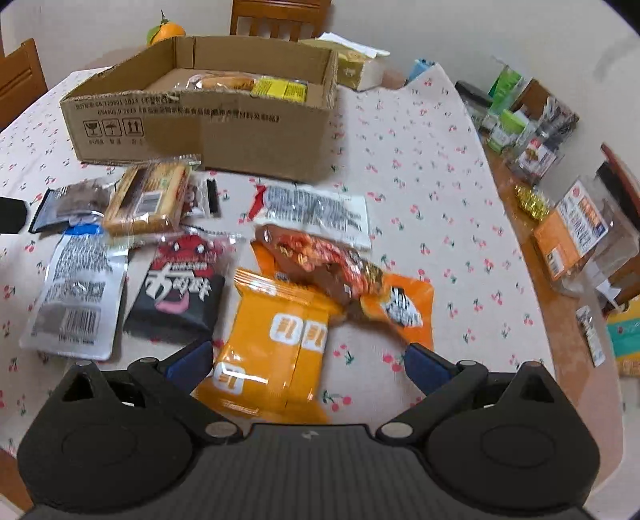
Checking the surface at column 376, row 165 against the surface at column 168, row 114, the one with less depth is the surface at column 168, row 114.
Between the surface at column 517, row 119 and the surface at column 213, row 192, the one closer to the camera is the surface at column 213, row 192.
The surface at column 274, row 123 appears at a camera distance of 0.203 metres.
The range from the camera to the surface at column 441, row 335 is 0.199 metres.
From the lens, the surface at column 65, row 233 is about 0.182 metres away.
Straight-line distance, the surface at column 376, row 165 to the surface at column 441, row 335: 0.187 metres.
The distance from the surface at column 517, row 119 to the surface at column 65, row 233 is 0.627 metres.
